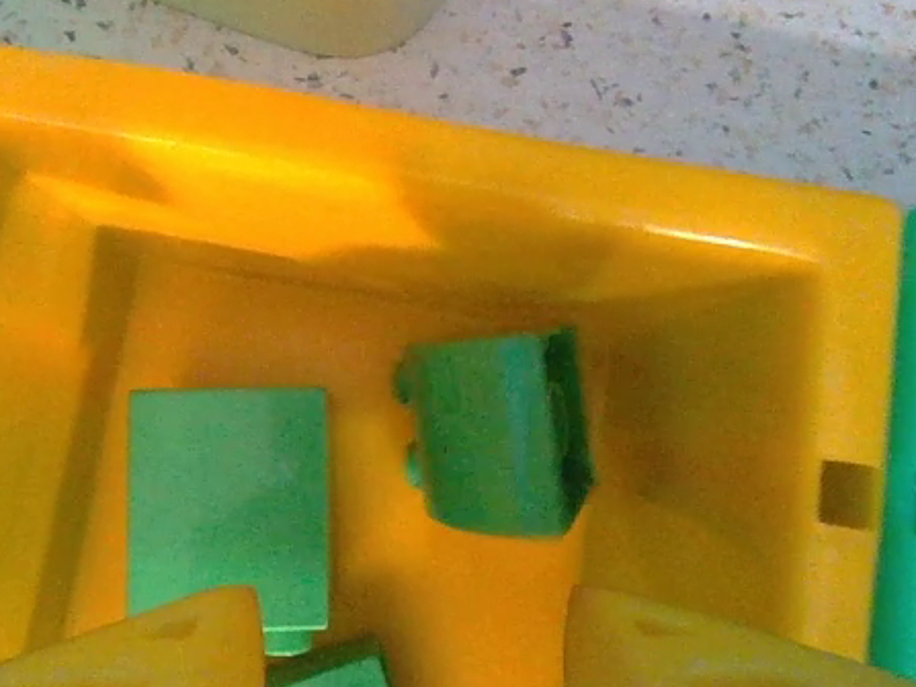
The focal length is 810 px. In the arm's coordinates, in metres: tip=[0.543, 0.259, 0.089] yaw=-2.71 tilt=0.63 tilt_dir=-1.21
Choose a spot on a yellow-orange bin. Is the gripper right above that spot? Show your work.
Yellow-orange bin: at (56, 230)
Spot straight below the gripper: (397, 561)
Gap right in the image: about -0.052 m
Gap up in the image: about 0.054 m
Image right, in the arm's axes = (cos(yaw), sin(yaw)) = (cos(-2.71), sin(-2.71)) = (-0.908, -0.418)
Image up, in the arm's axes = (-sin(yaw), cos(yaw)) = (0.418, -0.908)
Move = gap right * image right + gap up * image up = -0.052 * (-0.908, -0.418) + 0.054 * (0.418, -0.908) = (0.070, -0.027) m
Goal = tip + move = (0.543, 0.259) + (0.070, -0.027) = (0.613, 0.232) m
Distance to move = sqrt(0.070^2 + (-0.027)^2) = 0.075 m
Lined up (within 0.02 m)? 0.075 >= 0.02, so no
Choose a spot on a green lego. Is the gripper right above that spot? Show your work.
Green lego: at (228, 464)
Spot straight below the gripper: (397, 561)
Gap right in the image: about -0.027 m
Gap up in the image: about 0.019 m
Image right, in the arm's axes = (cos(yaw), sin(yaw)) = (cos(-2.71), sin(-2.71)) = (-0.908, -0.418)
Image up, in the arm's axes = (-sin(yaw), cos(yaw)) = (0.418, -0.908)
Move = gap right * image right + gap up * image up = -0.027 * (-0.908, -0.418) + 0.019 * (0.418, -0.908) = (0.032, -0.006) m
Goal = tip + move = (0.543, 0.259) + (0.032, -0.006) = (0.575, 0.253) m
Distance to move = sqrt(0.032^2 + (-0.006)^2) = 0.033 m
Lined up (within 0.02 m)? 0.033 >= 0.02, so no
